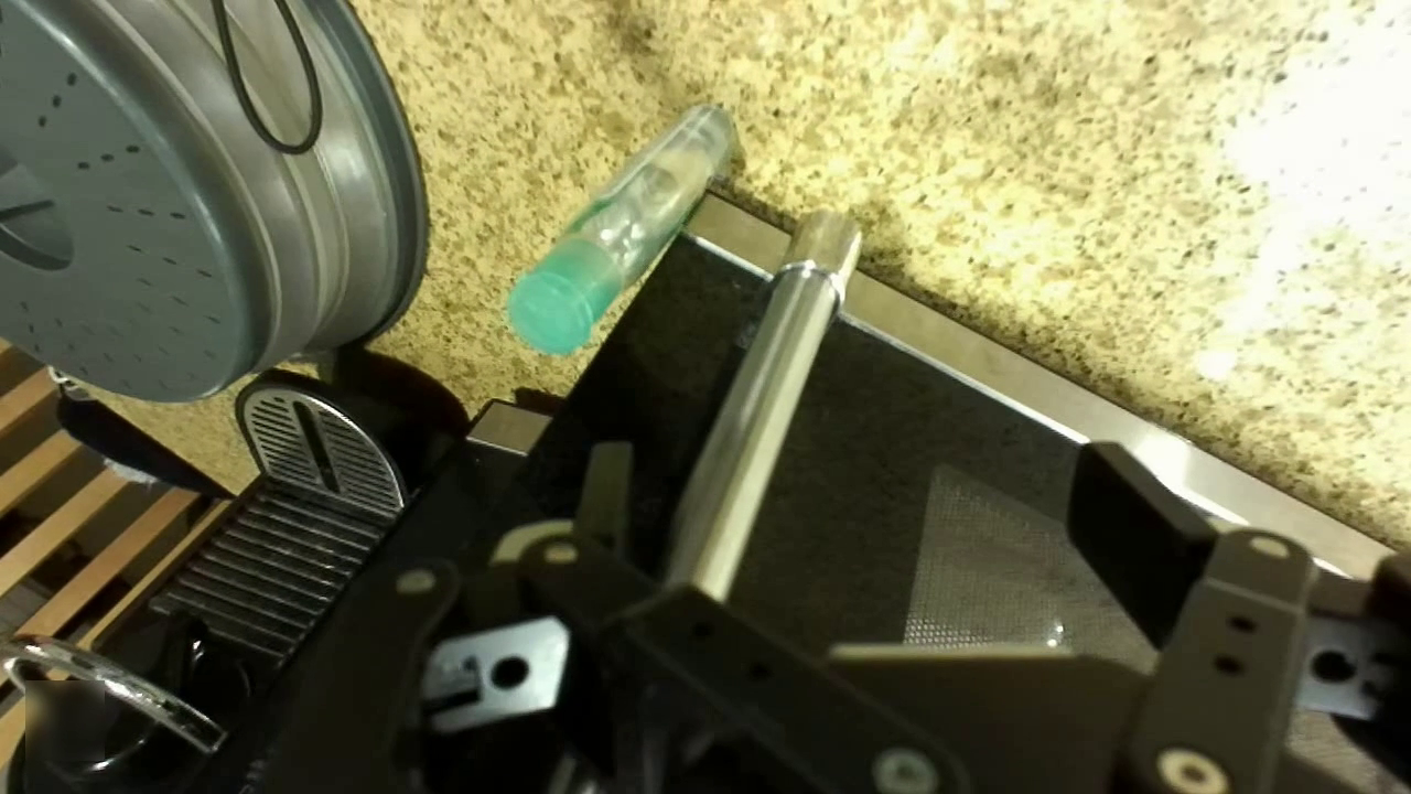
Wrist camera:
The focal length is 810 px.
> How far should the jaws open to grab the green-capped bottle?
About 2.4 centimetres.
